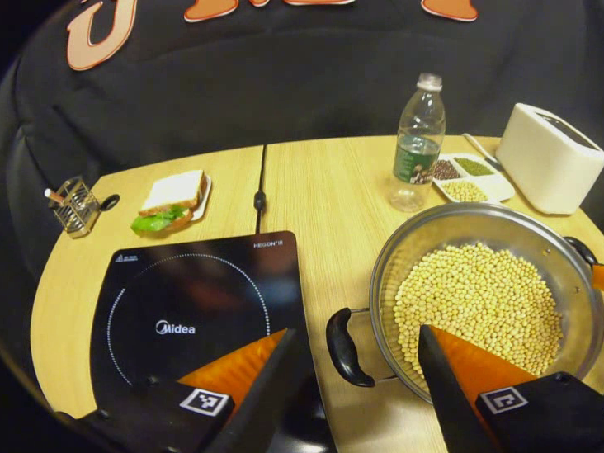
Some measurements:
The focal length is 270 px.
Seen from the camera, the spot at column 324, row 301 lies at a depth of 29.9 centimetres.
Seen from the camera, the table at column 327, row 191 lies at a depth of 43.4 centimetres.
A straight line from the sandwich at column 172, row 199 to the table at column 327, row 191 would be 26.0 centimetres long.
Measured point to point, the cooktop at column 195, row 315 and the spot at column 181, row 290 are 3.8 centimetres apart.
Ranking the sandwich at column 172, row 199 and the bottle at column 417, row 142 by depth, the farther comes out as the sandwich.
